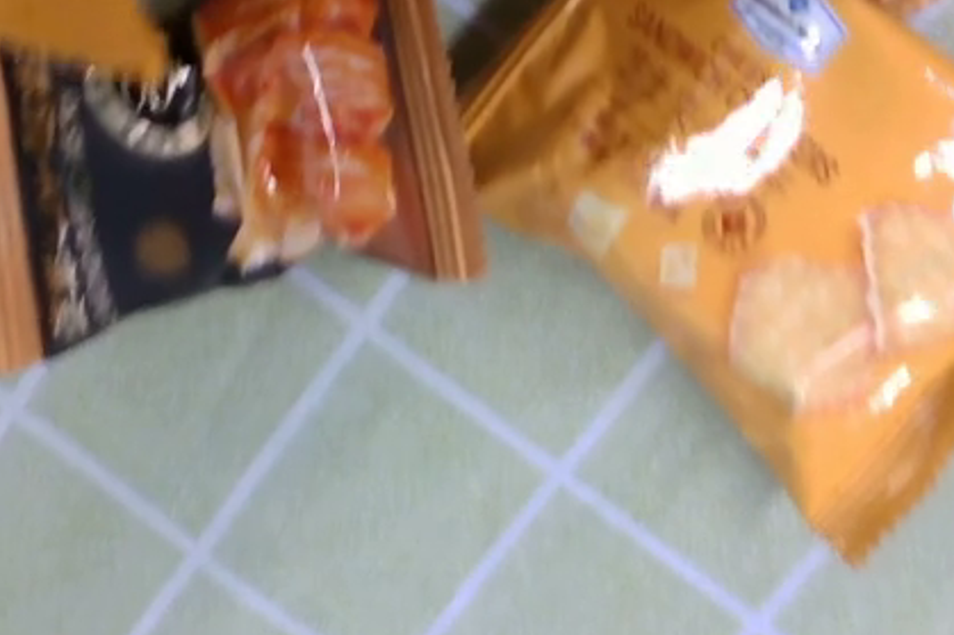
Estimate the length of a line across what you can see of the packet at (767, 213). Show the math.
True size ~ 4.9 cm
Edge pixels: (660, 331), (925, 43)
Size in pixels = sqrt((925 - 660)**2 + (331 - 43)**2) = 391 px
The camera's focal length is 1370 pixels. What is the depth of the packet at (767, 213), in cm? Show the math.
Depth = focal length * true size / size in pixels = 1370 * 4.9 / 391 = 17.2 cm
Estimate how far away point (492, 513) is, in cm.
21.9
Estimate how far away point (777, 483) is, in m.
0.212
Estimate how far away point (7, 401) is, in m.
0.228
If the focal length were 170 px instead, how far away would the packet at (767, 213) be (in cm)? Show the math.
Depth = focal length * true size / size in pixels = 170 * 4.9 / 391 = 2.1 cm
